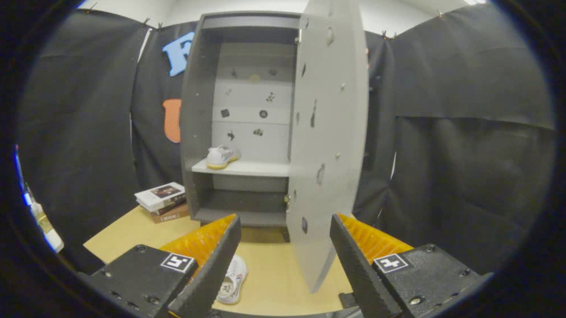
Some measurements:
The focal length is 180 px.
<question>So how far away from us is point <153, 167> in this picture in inches? Format: JSON</question>
<answer>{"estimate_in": 21.2}</answer>
<question>In terms of distance from the camera, by what margin does point <163, 96> exceed point <176, 248> in inches? Format: JSON</question>
<answer>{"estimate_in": 15.7}</answer>
<question>Camera-wise, point <377, 50> or point <171, 107>, which is closer? Format: JSON</question>
<answer>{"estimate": "point <377, 50>"}</answer>
<question>How far away does point <383, 57> sit from the point where this was shot in inches? Format: JSON</question>
<answer>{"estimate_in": 16.2}</answer>
<question>Please tell me the depth of point <412, 137> as seen from the camera. [inches] Format: JSON</question>
<answer>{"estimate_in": 16.1}</answer>
<question>What distance separates point <163, 96> from point <176, 248> in inches? Format: JSON</question>
<answer>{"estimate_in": 23.7}</answer>
